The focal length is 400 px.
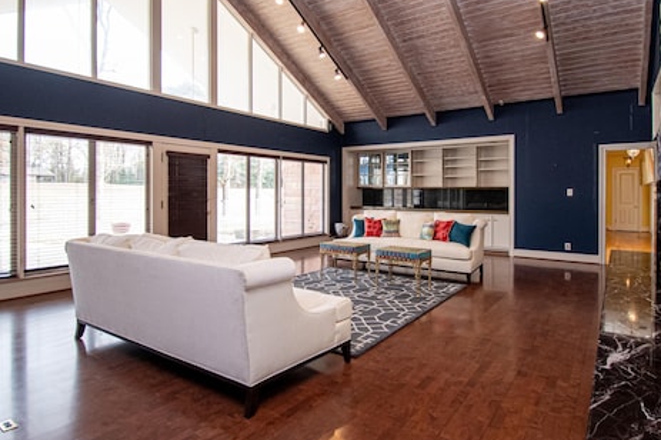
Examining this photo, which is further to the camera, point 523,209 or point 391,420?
point 523,209

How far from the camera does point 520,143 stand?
7.88 metres

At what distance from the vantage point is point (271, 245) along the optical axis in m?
8.56

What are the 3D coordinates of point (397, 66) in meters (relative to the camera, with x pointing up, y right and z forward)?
(3.03, 1.33, 7.61)

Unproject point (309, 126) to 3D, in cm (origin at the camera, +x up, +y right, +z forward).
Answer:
(225, -50, 939)

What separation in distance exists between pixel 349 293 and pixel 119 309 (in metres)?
2.64

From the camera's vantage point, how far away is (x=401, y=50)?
275 inches

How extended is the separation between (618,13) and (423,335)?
538 centimetres

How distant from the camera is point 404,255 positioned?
17.2ft

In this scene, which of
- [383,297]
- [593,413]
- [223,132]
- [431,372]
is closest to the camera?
[593,413]

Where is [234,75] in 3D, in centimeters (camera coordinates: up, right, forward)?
(285, -186, 768)

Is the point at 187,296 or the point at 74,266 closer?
the point at 187,296

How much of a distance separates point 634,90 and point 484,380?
6774 millimetres

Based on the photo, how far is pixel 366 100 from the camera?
8.55 metres

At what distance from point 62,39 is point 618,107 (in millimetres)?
8946

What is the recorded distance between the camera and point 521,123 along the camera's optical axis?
7.84 meters

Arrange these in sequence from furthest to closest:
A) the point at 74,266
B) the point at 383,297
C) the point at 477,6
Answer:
the point at 477,6, the point at 383,297, the point at 74,266

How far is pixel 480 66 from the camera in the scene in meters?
6.96

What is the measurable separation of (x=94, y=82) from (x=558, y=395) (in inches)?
254

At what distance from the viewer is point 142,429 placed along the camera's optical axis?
91.5 inches

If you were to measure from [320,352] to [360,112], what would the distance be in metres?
7.62

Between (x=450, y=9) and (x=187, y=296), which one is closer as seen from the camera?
(x=187, y=296)

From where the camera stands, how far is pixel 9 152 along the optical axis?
5025mm
